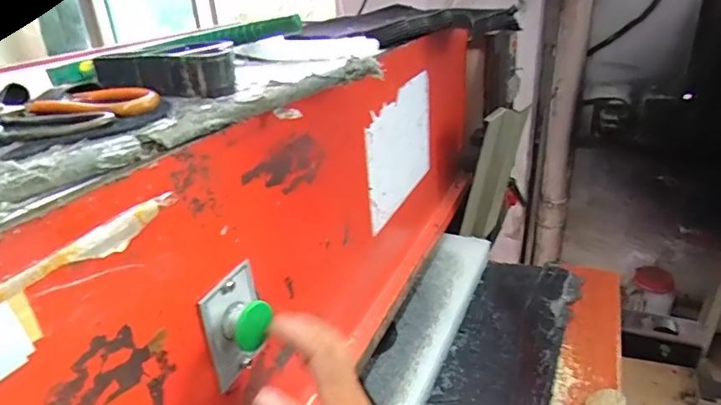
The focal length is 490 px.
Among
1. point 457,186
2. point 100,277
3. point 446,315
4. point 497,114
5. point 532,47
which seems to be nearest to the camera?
point 100,277

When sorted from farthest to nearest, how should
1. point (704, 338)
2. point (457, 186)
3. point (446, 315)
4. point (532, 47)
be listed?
point (704, 338) → point (532, 47) → point (457, 186) → point (446, 315)

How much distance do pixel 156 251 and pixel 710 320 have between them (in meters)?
2.31

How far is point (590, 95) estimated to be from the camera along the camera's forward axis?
178.4 centimetres

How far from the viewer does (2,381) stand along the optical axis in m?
0.23

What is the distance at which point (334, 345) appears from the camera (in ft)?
1.22

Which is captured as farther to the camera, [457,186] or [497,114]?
[457,186]

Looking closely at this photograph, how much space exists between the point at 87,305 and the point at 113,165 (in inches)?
3.17

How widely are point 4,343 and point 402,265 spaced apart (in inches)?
22.88

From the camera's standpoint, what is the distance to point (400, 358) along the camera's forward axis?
0.66 m

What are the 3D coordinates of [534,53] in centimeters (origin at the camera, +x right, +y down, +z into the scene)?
(53.5, -45.8, 150.9)

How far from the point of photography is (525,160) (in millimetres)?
1768

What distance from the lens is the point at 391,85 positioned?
61.1 cm

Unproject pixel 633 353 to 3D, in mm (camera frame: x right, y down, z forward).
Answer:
(418, 231, 753)

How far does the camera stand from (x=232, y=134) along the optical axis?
0.36m

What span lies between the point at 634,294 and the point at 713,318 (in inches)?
11.24

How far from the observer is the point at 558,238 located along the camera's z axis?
6.648ft

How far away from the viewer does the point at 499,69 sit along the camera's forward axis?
38.42 inches

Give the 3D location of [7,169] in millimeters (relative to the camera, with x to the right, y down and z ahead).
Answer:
(-185, -17, 258)

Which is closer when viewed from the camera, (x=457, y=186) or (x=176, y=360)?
(x=176, y=360)

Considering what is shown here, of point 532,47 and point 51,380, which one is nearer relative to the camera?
point 51,380

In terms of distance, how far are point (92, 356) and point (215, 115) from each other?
16.9cm

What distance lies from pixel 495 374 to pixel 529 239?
147.3 cm
